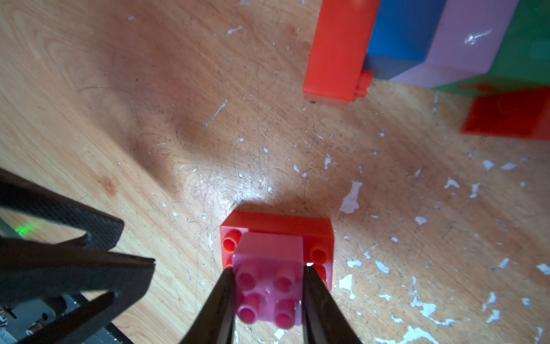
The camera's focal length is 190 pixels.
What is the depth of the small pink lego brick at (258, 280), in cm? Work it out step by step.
Real size: about 2.8 cm
Opposite edges: (235, 279), (302, 282)
Apparent size = sqrt((302 - 235)^2 + (282 - 279)^2) = 67 px
Distance = focal length * real size / apparent size = 190 * 2.8 / 67 = 7.9 cm
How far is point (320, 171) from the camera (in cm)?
11.4
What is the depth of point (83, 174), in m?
0.153
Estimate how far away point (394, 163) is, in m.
0.106
